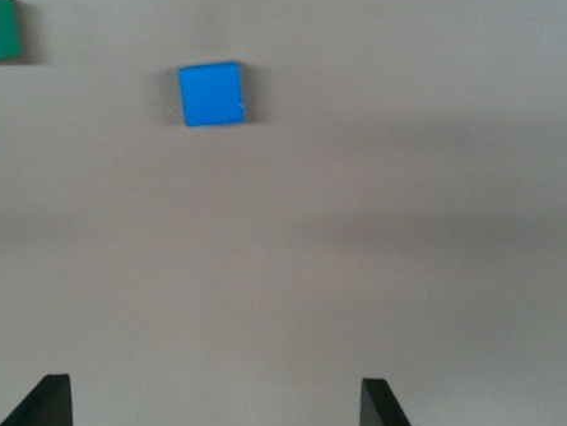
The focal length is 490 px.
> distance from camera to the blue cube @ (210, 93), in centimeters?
41.0 cm
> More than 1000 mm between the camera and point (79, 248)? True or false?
false
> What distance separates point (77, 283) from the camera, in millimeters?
513 mm
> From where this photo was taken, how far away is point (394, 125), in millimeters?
477 mm
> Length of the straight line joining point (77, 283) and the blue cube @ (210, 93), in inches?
10.2 in
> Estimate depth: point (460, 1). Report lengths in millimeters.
442 mm
